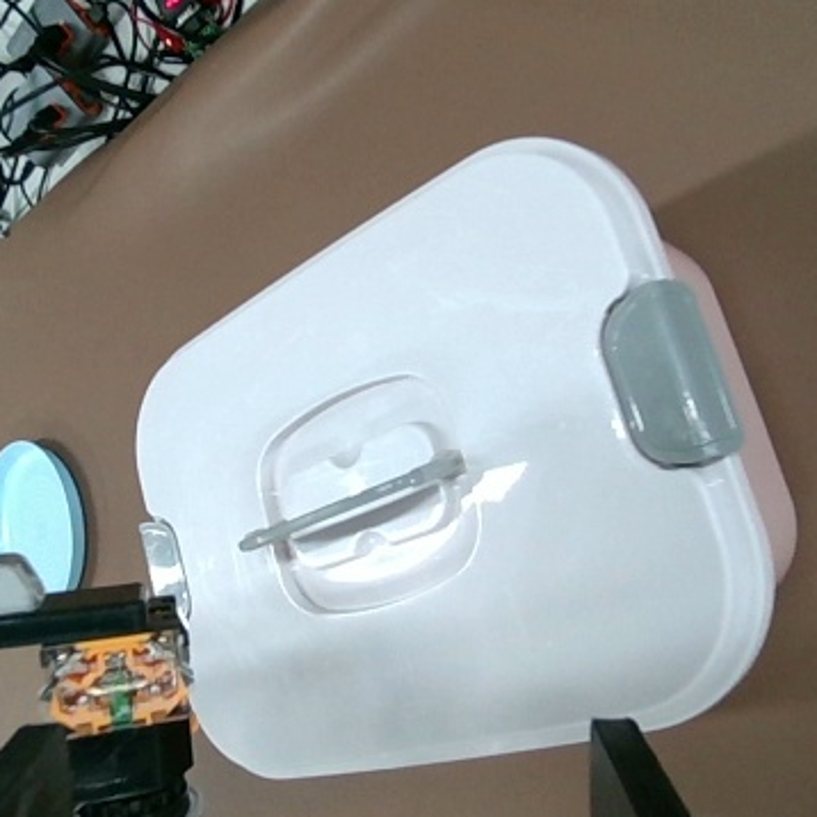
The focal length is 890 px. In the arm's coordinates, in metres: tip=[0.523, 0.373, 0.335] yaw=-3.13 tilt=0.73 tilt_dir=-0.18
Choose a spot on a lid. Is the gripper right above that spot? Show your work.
Lid: at (446, 487)
Spot straight below the gripper: (708, 590)
Gap right in the image ≈ -0.113 m
Gap up in the image ≈ 0.031 m
Image right, in the arm's axes = (cos(yaw), sin(yaw)) = (cos(-3.13), sin(-3.13)) = (-1.000, -0.012)
Image up, in the arm's axes = (-sin(yaw), cos(yaw)) = (0.012, -1.000)
Move = gap right × image right + gap up × image up = -0.113 × (-1.000, -0.012) + 0.031 × (0.012, -1.000) = (0.113, -0.030) m
Goal = tip + move = (0.523, 0.373) + (0.113, -0.030) = (0.636, 0.343) m
Distance to move = √(0.113² + (-0.030)²) = 0.117 m
Lined up (within 0.02 m)? 0.117 ≥ 0.02, so no
